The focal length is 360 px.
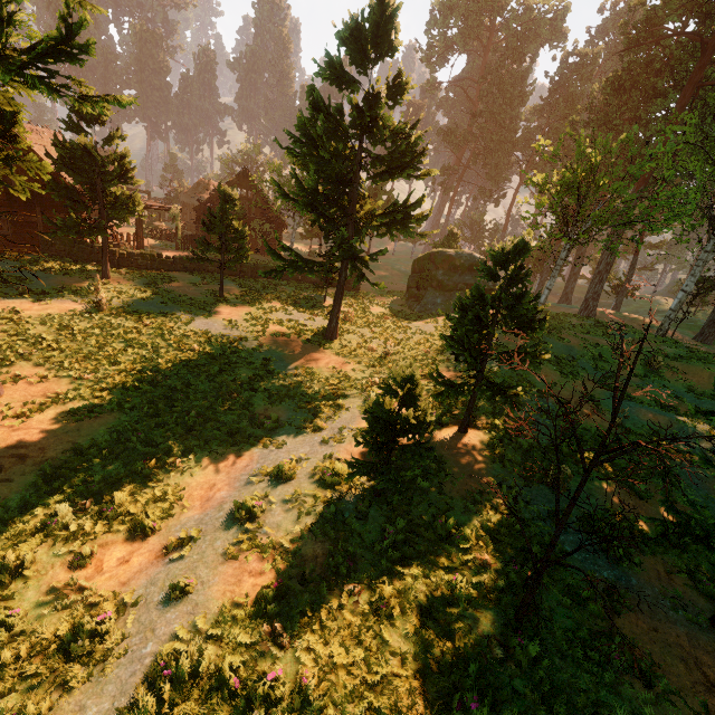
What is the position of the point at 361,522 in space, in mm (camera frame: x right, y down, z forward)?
(88, 3709, 8047)

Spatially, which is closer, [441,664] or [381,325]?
[441,664]

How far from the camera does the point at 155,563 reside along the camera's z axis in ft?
23.6

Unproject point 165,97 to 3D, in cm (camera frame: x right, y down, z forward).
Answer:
(-4070, -5517, 7594)

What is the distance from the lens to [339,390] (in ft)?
48.7

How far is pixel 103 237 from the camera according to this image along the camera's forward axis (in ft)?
63.3

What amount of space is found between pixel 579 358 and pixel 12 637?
866 inches

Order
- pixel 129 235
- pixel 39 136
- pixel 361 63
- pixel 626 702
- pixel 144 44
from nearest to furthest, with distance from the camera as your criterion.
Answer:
pixel 626 702
pixel 361 63
pixel 129 235
pixel 39 136
pixel 144 44

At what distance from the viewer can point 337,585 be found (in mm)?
6609

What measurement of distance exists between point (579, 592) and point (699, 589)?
2928 mm

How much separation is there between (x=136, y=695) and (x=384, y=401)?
6.08 metres

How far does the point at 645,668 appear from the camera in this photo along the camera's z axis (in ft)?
18.9

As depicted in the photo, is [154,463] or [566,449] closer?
[154,463]

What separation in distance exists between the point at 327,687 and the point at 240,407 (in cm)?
956

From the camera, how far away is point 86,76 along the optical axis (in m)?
70.1

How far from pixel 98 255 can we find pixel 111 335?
1054 cm

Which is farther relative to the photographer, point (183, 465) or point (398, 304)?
point (398, 304)

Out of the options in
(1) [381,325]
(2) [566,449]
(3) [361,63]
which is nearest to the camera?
(2) [566,449]

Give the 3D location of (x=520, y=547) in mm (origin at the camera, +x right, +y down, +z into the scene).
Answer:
(3471, 4067, 7633)

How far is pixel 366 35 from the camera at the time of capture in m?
13.8

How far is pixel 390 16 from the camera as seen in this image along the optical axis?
12922mm

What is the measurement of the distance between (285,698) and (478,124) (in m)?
58.6

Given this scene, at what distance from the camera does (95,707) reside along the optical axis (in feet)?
16.0
